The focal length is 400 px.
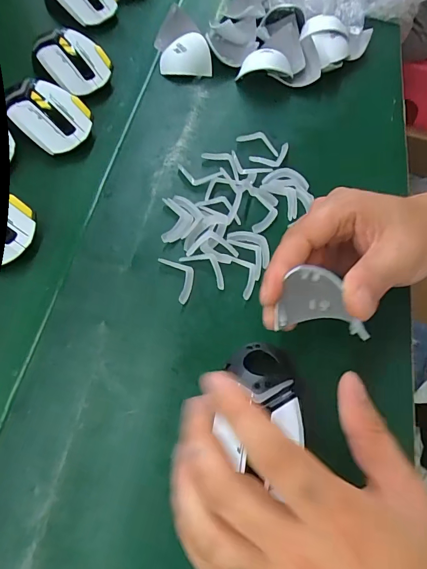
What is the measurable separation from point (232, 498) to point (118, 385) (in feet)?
0.472

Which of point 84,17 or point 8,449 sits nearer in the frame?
point 8,449

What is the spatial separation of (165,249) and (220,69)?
0.248 metres

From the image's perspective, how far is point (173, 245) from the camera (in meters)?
0.359

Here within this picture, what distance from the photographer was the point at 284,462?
181 millimetres

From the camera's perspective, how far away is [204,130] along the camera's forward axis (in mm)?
424

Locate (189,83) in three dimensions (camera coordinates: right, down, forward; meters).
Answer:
(-0.027, -0.230, 0.455)

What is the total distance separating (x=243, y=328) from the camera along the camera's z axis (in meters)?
0.330

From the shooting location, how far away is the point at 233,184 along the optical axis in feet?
1.286

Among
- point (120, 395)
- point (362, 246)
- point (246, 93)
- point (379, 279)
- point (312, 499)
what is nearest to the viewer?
point (312, 499)

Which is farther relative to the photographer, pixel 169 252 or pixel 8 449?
pixel 169 252

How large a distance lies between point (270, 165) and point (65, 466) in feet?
1.070

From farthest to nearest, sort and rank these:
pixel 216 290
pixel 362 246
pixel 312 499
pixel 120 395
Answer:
pixel 216 290 → pixel 120 395 → pixel 362 246 → pixel 312 499

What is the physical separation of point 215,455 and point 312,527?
0.053 meters

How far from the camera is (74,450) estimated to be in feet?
0.922

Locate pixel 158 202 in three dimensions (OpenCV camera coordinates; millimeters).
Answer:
(-52, -79, 380)

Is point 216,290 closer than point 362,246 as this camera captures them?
No

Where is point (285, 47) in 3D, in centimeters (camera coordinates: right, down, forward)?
(8.3, -27.3, 45.7)

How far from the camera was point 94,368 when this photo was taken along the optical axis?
1.012 ft

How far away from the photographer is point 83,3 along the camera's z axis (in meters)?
0.483

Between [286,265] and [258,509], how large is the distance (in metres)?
0.137

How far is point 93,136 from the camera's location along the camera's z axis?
0.423 meters

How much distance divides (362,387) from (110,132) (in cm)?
36.1
